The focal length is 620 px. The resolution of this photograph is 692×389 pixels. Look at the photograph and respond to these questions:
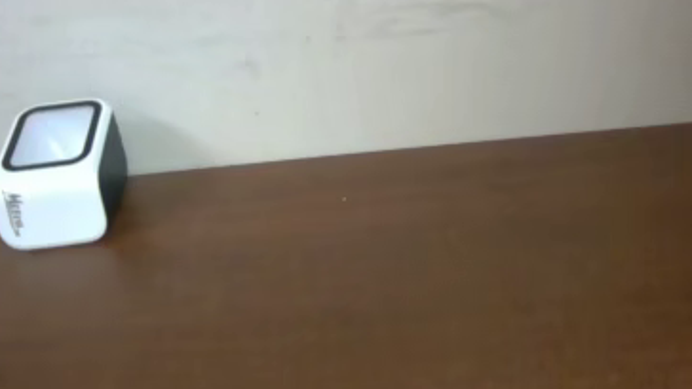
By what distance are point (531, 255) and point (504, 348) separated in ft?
0.338

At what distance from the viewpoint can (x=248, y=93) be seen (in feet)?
1.993

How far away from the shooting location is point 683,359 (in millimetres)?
329

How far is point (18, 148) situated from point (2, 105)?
0.108 metres

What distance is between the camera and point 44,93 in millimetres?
608

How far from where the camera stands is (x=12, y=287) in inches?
18.61

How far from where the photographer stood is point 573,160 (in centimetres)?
56.7

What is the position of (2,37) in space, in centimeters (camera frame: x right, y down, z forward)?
(-31.7, -14.6, 58.3)

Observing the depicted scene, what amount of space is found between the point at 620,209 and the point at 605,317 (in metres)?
0.142

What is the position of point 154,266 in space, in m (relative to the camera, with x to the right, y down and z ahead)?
(-0.147, 0.056, 0.479)

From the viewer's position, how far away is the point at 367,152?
634 mm

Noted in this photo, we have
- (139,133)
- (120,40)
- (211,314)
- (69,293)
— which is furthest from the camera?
(139,133)

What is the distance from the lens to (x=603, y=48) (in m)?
0.582

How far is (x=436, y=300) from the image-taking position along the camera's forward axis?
0.403m

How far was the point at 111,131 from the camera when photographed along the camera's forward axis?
562 mm

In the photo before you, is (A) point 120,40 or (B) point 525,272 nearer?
(B) point 525,272

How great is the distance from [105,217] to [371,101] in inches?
10.51

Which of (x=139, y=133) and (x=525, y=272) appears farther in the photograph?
(x=139, y=133)

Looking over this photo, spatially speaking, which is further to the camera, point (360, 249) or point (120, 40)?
point (120, 40)

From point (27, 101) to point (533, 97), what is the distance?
494 millimetres

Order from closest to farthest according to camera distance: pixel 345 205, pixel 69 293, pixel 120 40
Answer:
1. pixel 69 293
2. pixel 345 205
3. pixel 120 40

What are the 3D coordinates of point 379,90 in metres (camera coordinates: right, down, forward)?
(0.033, -0.101, 0.604)

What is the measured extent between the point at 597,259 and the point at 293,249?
22.3 centimetres
